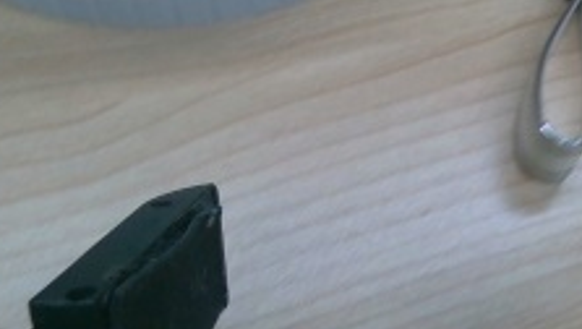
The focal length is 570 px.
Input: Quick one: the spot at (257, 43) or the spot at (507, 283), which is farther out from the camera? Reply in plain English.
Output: The spot at (257, 43) is the farther one.
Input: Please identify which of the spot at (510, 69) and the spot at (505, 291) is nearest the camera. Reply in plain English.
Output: The spot at (505, 291), I think.
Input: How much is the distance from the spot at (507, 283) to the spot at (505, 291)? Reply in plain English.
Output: About 2 millimeters.
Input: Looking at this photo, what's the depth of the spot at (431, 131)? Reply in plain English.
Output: The depth is 148 millimeters.
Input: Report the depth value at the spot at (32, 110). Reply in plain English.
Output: Around 156 millimeters.
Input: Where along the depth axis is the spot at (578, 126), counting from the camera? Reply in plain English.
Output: Around 147 millimeters.
